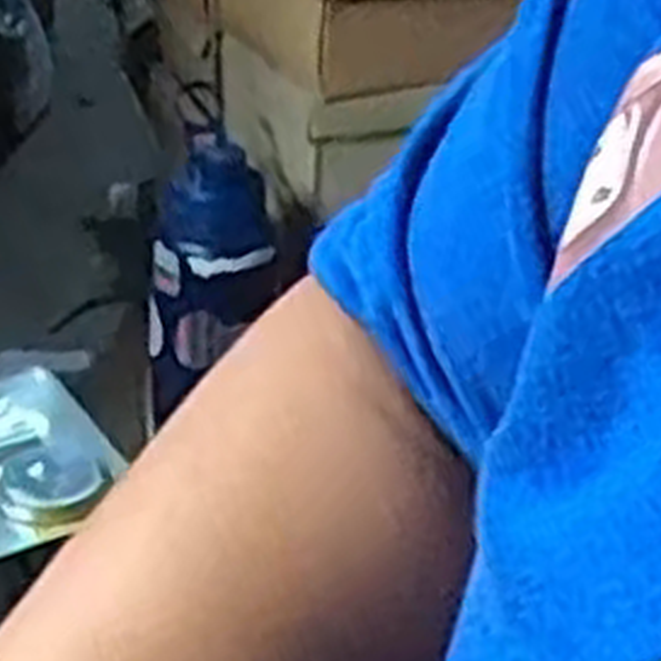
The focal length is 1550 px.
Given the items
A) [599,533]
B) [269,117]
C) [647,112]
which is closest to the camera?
[599,533]

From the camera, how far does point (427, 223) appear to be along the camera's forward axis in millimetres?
316

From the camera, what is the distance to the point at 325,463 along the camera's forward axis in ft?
1.051

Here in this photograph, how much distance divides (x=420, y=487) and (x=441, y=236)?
51 mm

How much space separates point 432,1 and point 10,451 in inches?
18.22

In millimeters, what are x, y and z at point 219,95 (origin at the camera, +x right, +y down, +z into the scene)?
(-85, -178, 1179)

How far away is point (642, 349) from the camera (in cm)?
19.7

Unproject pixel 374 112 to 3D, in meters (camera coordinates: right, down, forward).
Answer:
(0.032, -0.163, 1.157)

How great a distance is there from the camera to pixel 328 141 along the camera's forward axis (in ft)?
3.794

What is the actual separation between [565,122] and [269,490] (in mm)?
101

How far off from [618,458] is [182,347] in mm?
918

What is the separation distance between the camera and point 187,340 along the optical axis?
3.599ft

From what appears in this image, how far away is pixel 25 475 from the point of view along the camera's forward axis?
2.826ft

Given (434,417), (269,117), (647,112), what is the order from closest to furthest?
(647,112) < (434,417) < (269,117)

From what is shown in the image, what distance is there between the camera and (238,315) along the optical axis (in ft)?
3.682

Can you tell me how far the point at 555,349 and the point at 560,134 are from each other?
0.076m

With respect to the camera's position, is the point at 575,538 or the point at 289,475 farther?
the point at 289,475

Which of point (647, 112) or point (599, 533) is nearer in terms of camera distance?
point (599, 533)

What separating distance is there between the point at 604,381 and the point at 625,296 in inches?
0.44

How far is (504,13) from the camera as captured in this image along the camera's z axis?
3.856 ft

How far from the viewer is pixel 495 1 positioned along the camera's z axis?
116.6 centimetres

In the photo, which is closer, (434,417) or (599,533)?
(599,533)

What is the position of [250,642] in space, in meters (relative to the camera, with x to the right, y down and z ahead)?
(-0.015, 0.059, 0.306)
